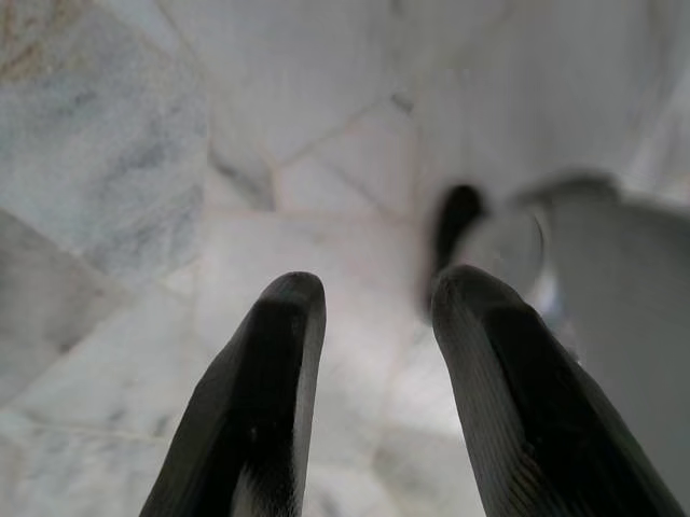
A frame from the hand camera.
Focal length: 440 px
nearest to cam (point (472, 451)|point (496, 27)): point (472, 451)
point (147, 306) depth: 0.669 m
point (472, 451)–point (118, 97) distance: 0.696 m
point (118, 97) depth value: 0.622 m
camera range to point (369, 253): 0.641 m
